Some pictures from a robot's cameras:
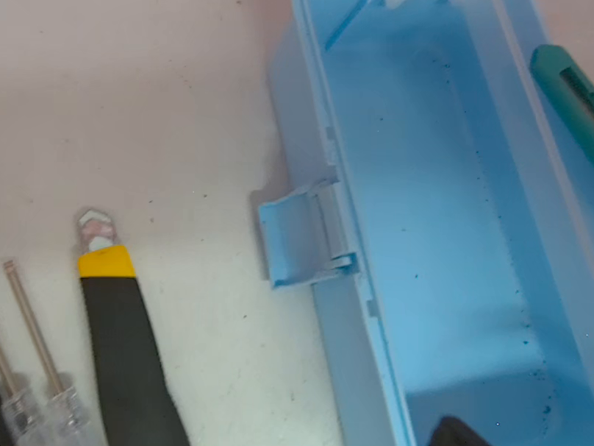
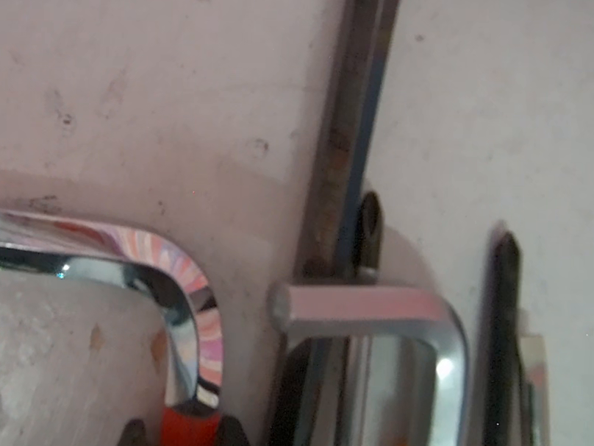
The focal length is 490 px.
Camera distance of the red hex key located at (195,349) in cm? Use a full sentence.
The distance from the camera to the red hex key located at (195,349) is 8.5 centimetres.
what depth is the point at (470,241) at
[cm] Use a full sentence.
The distance from the camera to the point at (470,241) is 10.7 centimetres.
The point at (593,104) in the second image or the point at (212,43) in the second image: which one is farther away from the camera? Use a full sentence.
Of the point at (593,104) in the second image and the point at (212,43) in the second image, the one farther from the camera is the point at (593,104) in the second image.
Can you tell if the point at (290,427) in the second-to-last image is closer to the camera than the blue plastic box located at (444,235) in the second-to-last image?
Yep
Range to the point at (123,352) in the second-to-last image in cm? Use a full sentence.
The point at (123,352) in the second-to-last image appears at a camera distance of 24.8 centimetres.
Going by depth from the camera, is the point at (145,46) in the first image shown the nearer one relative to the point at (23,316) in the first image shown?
Nope
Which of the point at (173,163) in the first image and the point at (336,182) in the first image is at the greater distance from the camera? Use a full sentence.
Between the point at (173,163) in the first image and the point at (336,182) in the first image, the more distant from the lens is the point at (173,163) in the first image.
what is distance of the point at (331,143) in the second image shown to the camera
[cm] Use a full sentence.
The estimated depth of the point at (331,143) in the second image shown from the camera is 9.1 centimetres.
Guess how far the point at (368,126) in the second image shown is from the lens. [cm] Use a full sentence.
Relative to the camera, the point at (368,126) in the second image shown sits at a depth of 9.2 centimetres.
